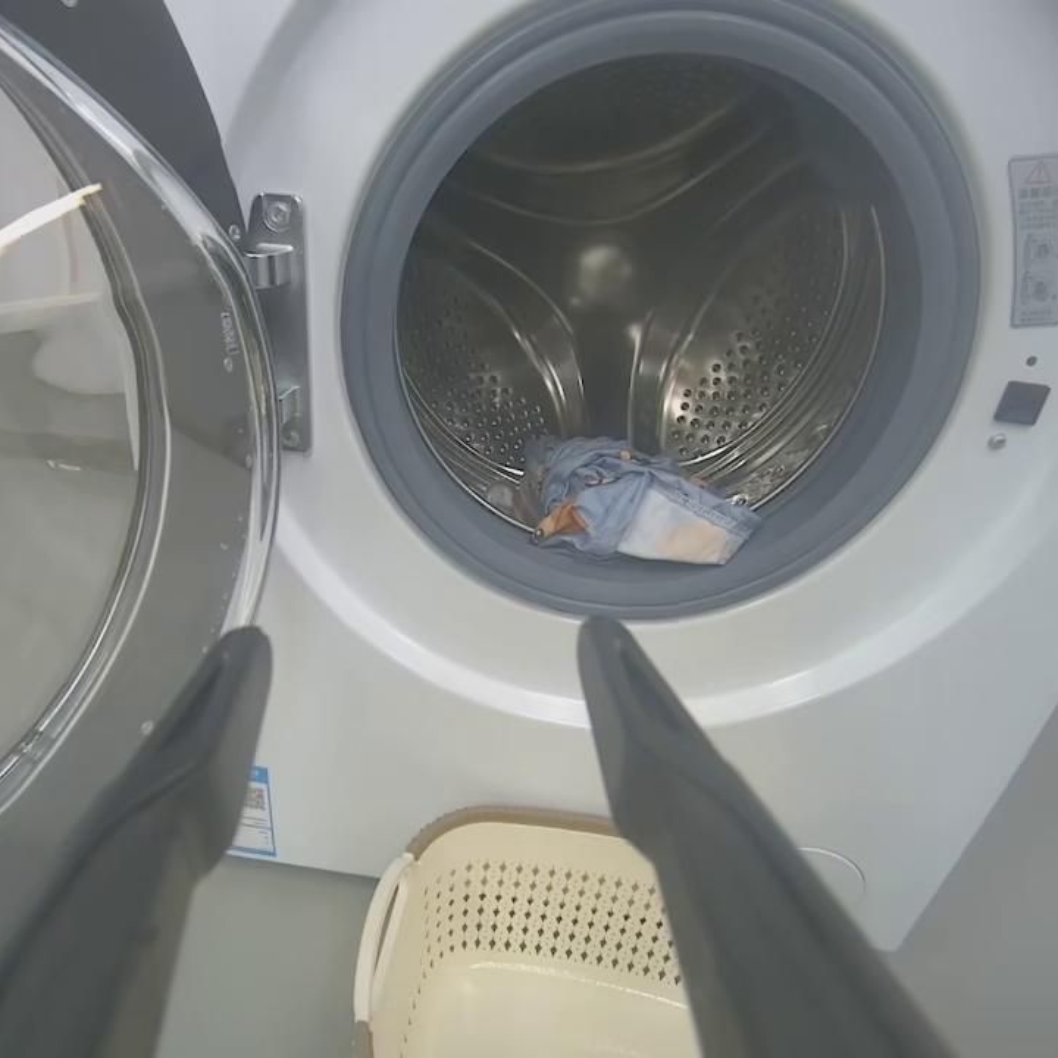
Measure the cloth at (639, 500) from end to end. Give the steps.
True size ≈ 14.3 cm
Opposite edges: (524, 491), (750, 509)
Size in pixels = √((750 − 524)² + (509 − 491)²) = 227 px
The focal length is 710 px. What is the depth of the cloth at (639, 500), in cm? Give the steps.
Depth = focal length × true size ÷ size in pixels = 710 × 14.3 ÷ 227 = 44.7 cm
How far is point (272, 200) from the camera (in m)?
0.347
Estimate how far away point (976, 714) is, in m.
0.413
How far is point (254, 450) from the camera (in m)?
0.244
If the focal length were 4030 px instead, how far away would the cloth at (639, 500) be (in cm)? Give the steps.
Depth = focal length × true size ÷ size in pixels = 4030 × 14.3 ÷ 227 = 253.9 cm
